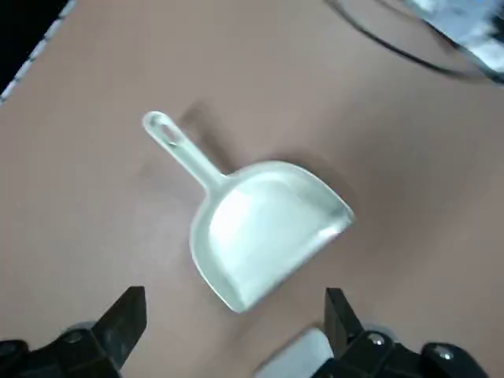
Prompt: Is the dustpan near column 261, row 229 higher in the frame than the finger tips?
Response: Yes

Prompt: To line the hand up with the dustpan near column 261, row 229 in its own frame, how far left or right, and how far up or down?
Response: 1.5 cm to the right, 4.3 cm down

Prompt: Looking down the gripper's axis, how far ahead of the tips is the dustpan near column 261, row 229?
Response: 30.6 cm

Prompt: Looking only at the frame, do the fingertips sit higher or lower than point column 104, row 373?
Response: Higher

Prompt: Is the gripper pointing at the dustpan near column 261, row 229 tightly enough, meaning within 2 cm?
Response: No

